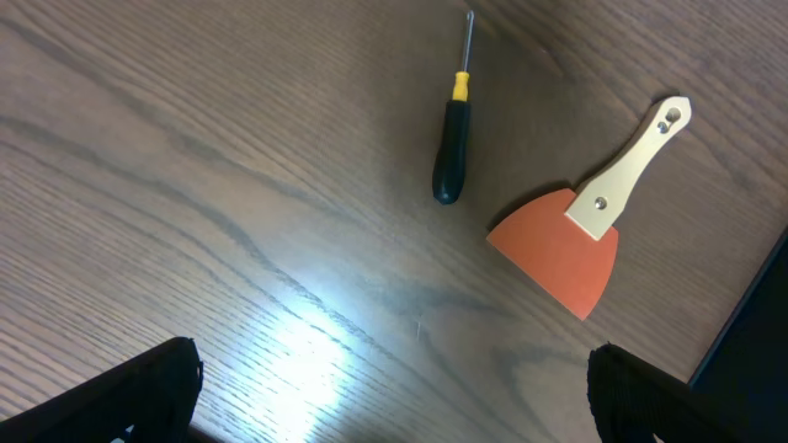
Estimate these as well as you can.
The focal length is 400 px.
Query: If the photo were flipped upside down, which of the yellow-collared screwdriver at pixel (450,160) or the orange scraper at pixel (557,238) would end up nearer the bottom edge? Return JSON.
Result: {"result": "the yellow-collared screwdriver"}
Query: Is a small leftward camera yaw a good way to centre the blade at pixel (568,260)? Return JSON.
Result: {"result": "no"}
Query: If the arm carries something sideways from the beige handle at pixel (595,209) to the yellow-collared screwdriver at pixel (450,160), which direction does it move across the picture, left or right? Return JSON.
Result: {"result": "left"}
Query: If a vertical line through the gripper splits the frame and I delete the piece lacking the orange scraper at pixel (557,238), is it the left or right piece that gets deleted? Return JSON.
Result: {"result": "left"}
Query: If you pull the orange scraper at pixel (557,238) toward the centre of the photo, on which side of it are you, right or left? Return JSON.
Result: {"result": "left"}
